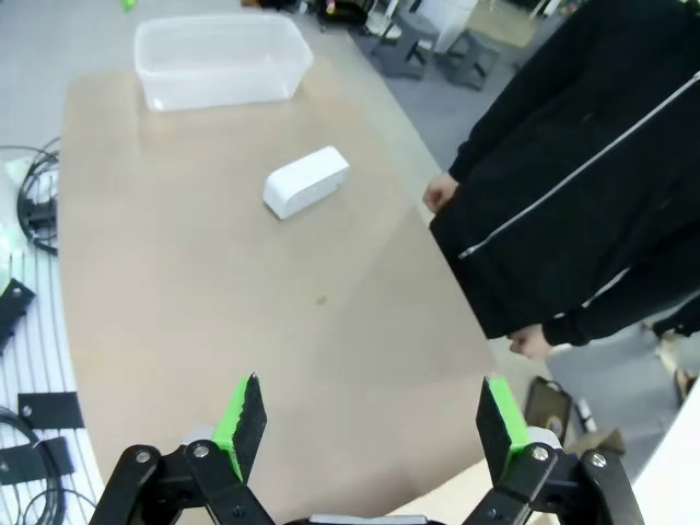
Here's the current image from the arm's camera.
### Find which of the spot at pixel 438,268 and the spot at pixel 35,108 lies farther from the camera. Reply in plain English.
It's the spot at pixel 35,108.

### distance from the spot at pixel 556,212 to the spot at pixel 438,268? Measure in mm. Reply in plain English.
~221 millimeters

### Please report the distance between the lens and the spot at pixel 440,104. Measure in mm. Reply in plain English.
2504 millimeters or so.

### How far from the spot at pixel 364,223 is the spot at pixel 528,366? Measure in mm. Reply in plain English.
Estimated: 1379 millimeters.

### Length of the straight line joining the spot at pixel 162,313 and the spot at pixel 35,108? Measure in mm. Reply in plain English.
Close to 1994 millimeters.

